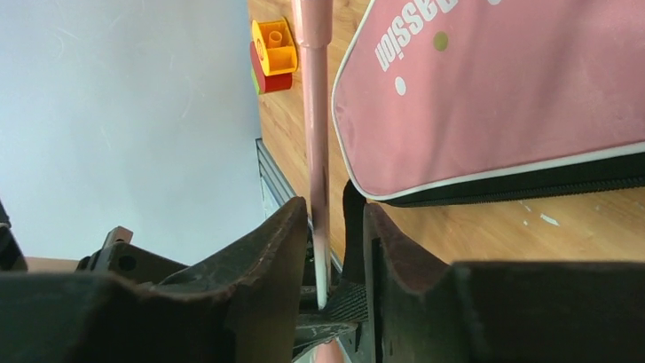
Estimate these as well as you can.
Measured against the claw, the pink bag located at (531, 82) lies right.
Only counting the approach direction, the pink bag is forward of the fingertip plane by 28 mm.
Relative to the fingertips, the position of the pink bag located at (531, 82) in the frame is higher.
